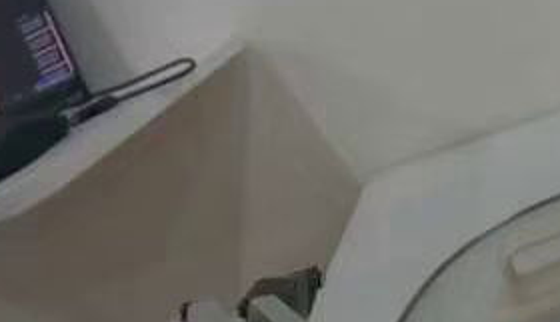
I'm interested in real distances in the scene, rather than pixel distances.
Operator: Please determine how far apart the spot at (167,299) and the spot at (145,283) are. Write numbers in words.
Robot: Three centimetres.
Operator: What distance is the spot at (167,299) from the camera at? Write numbers in words.
Robot: Ninety-one centimetres.
Operator: Range to the spot at (505,63)? Write numbers in words.
Robot: Sixty-three centimetres.
Operator: Check: the spot at (297,117) nearer than 44 centimetres to camera?
Robot: No.
